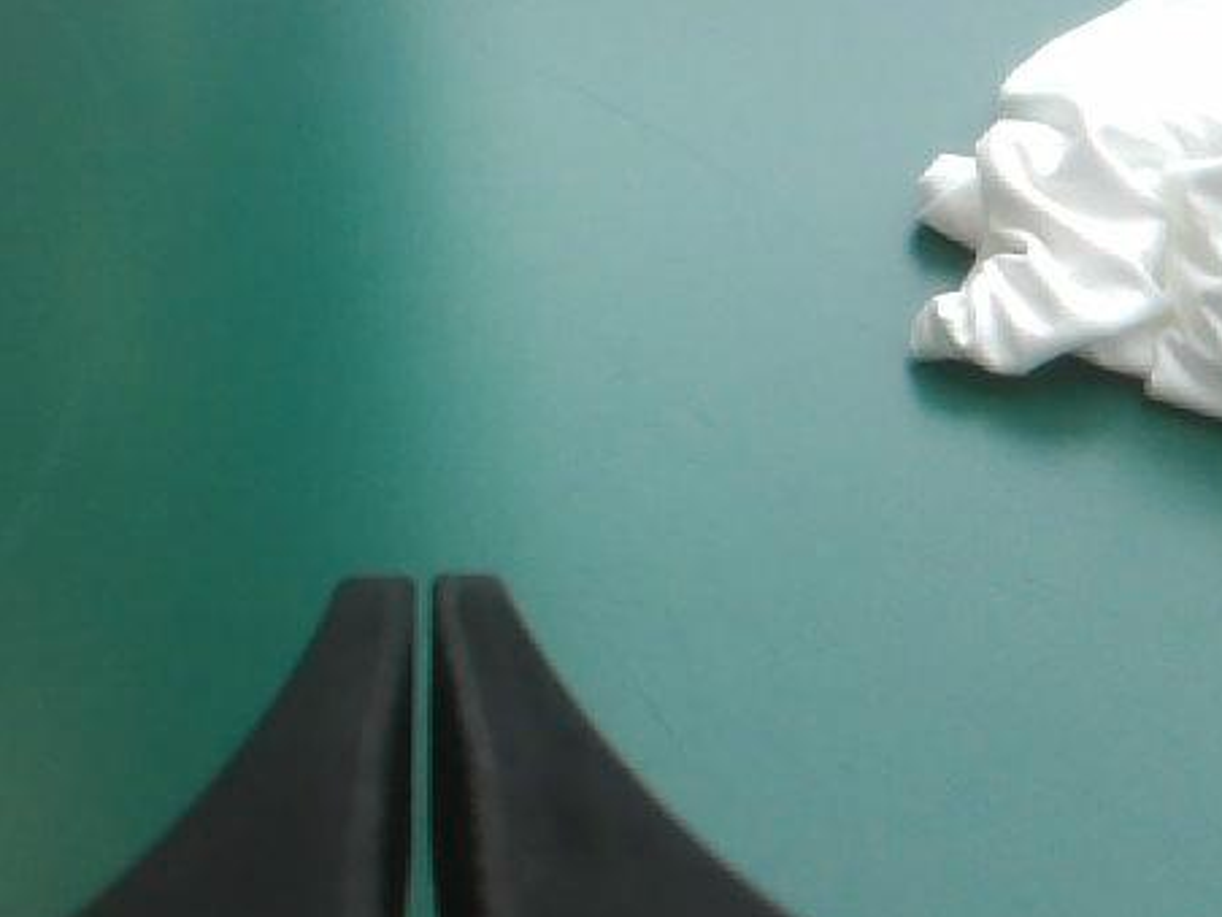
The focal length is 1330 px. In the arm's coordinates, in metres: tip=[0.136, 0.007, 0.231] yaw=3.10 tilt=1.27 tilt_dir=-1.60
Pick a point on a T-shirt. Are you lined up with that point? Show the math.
T-shirt: at (1131, 263)
Going straight down, the gripper lands: below the picture
Gap right in the picture ≈ 0.193 m
Gap up in the picture ≈ 0.230 m
Picture right, in the arm's axes = (cos(yaw), sin(yaw)) = (cos(3.10), sin(3.10)) = (-0.999, 0.042)
Picture up, in the arm's axes = (-sin(yaw), cos(yaw)) = (-0.042, -0.999)
Move = gap right × picture right + gap up × picture up = 0.193 × (-0.999, 0.042) + 0.230 × (-0.042, -0.999) = (-0.202, -0.222) m
New position = tip + move = (0.136, 0.007) + (-0.202, -0.222) = (-0.066, -0.215) m
Length of the move = √((-0.202)² + (-0.222)²) = 0.300 m
Lined up (within 0.02 m)? 0.300 ≥ 0.02, so no
